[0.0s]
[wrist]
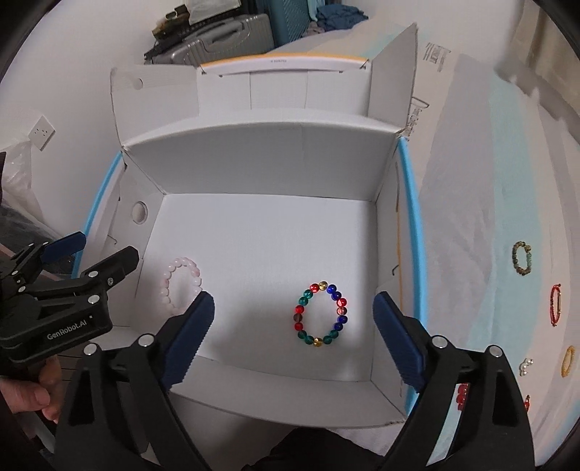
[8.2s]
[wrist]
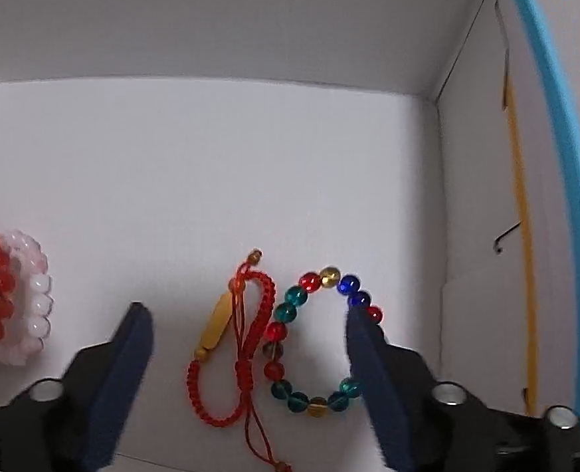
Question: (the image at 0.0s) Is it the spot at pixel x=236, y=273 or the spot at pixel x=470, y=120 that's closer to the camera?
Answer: the spot at pixel x=236, y=273

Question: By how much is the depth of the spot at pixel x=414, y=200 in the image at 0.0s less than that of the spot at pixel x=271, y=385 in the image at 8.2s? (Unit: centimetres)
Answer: 3.8 cm

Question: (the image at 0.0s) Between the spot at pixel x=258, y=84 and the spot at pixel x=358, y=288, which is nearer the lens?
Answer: the spot at pixel x=358, y=288

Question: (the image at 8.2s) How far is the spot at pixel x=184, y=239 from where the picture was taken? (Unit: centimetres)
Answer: 20.7 cm

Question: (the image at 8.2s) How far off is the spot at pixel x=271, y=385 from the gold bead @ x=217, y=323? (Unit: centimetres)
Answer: 4.0 cm

